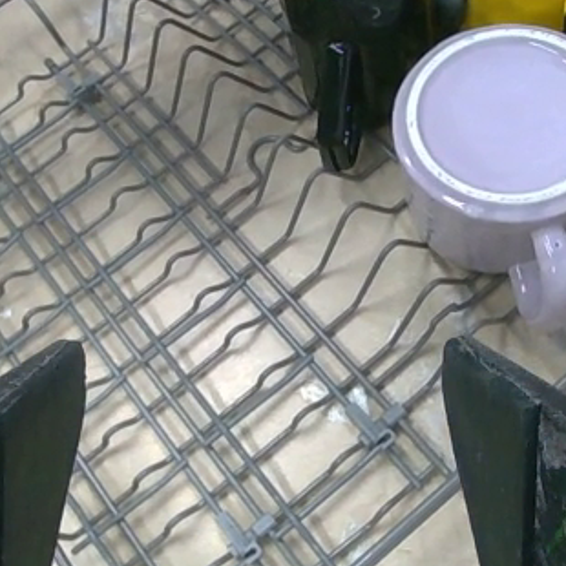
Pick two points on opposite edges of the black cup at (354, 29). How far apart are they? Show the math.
True size ≈ 7.3 cm
Edge pixels: (293, 45), (431, 11)
Size in the image = √((431 - 293)² + (45 - 11)²) = 142 px
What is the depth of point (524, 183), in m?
0.303
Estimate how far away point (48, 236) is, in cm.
43.6
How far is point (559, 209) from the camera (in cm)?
29.7
